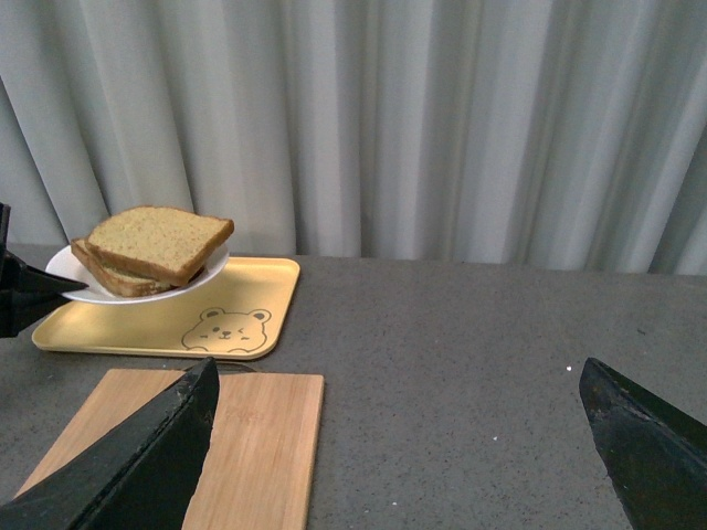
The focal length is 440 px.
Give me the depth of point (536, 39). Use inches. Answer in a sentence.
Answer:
Point (536, 39) has a depth from the camera of 22.0 in.
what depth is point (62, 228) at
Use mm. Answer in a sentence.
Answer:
Point (62, 228) sits 740 mm from the camera.
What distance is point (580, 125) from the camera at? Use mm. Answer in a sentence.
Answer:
Along the camera's viewing axis, point (580, 125) is 625 mm out.
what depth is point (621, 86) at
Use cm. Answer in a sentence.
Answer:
The z-distance from the camera to point (621, 86) is 57.5 cm.
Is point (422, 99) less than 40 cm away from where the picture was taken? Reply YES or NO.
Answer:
NO
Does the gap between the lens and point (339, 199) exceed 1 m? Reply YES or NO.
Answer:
NO
